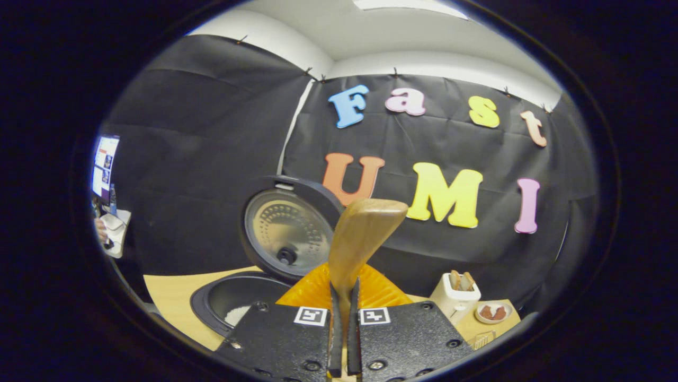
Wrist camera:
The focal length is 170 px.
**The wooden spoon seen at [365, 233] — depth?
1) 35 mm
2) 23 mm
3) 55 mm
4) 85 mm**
4)

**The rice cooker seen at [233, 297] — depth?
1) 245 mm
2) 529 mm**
1)

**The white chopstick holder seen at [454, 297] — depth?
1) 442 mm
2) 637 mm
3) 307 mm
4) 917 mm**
3)

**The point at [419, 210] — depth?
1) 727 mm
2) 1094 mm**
1)

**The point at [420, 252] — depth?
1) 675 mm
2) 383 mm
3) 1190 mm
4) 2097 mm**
1)

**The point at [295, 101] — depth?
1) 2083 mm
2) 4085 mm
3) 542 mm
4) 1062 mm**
4)

